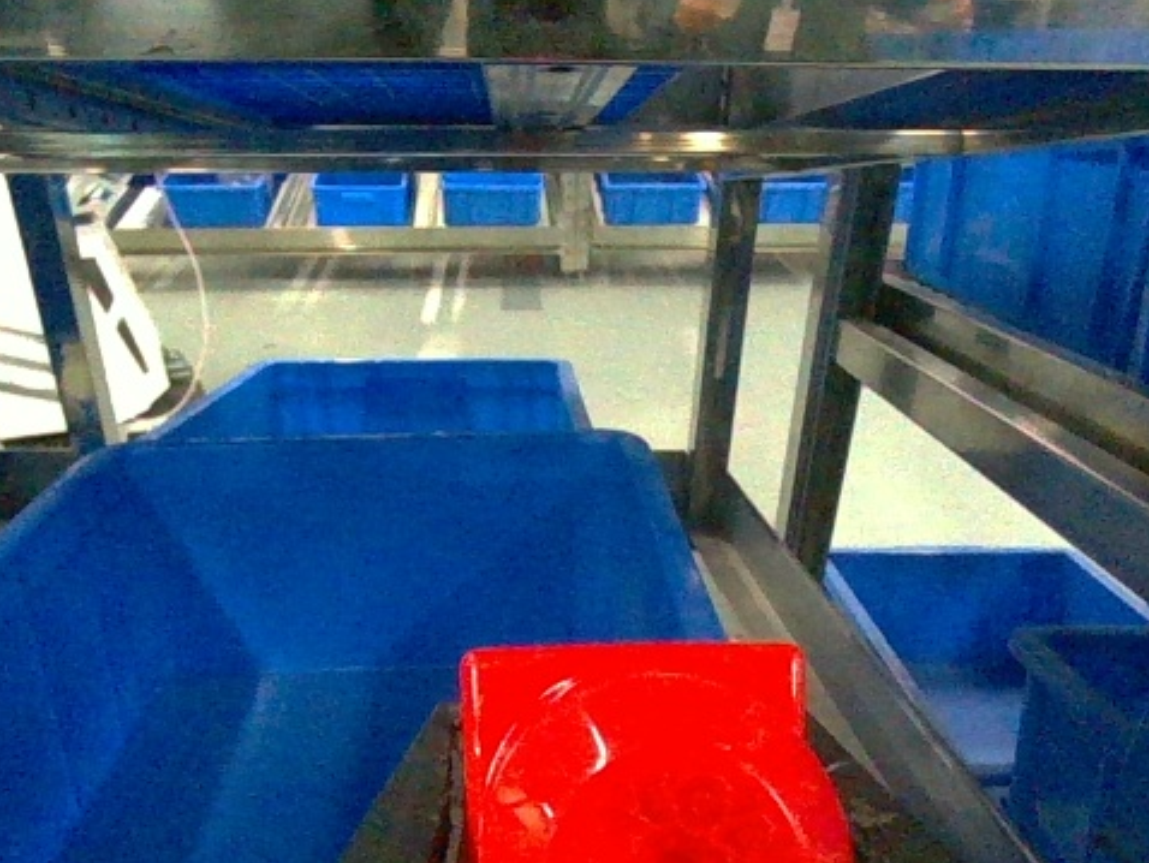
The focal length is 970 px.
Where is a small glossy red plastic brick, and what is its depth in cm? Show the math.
Location: (643, 854)
Edge pixels: (471, 851), (853, 848)
Apparent span = √((853 - 471)² + (851 - 848)²) = 382 px
Real span ≈ 2.8 cm
Distance from the camera = focal length · real span / apparent span = 970 · 2.8 / 382 = 7.1 cm
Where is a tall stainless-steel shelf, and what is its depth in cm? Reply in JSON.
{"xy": [847, 349], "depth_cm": 93.5}
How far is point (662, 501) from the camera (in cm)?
51.7
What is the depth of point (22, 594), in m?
0.47
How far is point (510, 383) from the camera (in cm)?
106.3
